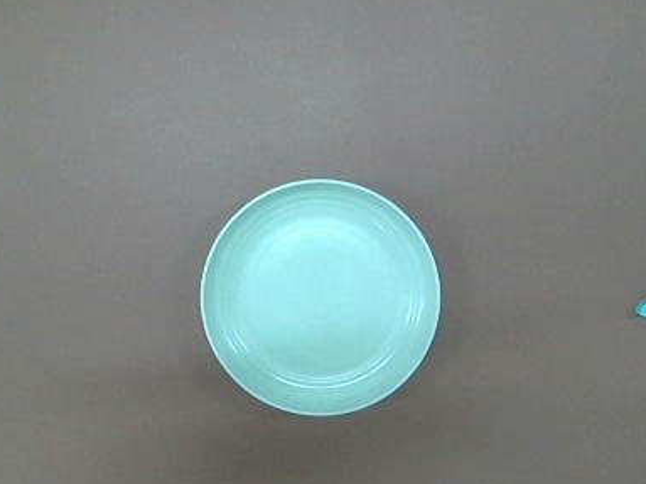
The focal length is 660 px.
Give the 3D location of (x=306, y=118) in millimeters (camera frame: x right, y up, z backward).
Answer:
(-15, 103, -555)

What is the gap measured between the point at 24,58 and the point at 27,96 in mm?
32

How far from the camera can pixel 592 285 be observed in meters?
0.574

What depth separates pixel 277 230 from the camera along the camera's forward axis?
0.554 metres

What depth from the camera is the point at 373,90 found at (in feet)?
1.825

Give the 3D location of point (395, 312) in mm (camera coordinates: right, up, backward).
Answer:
(61, -61, -561)

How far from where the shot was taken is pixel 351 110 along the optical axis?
0.557m

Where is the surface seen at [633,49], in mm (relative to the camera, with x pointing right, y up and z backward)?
(256, 159, -564)

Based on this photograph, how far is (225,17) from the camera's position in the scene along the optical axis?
1.795 ft

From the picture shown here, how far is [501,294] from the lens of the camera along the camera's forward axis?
1.874 feet

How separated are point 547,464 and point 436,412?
110 millimetres

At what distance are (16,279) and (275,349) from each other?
235mm

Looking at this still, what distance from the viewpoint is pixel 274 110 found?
554 mm

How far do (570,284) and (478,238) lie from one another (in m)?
0.089

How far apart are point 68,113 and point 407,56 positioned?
0.289 m

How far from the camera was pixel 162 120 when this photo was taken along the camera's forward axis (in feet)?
1.804

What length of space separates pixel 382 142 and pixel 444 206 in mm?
76

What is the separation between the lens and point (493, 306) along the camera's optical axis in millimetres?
571
